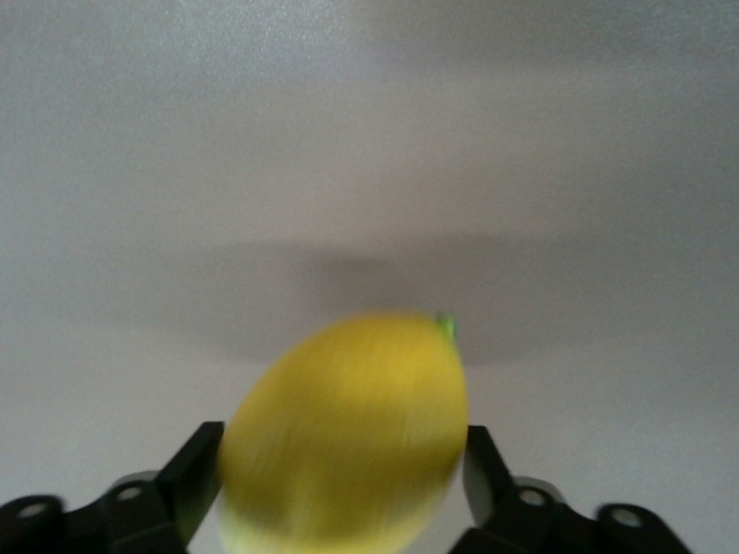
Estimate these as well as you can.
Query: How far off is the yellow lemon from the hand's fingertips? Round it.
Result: The Euclidean distance from the gripper fingertips to the yellow lemon is 5 centimetres.
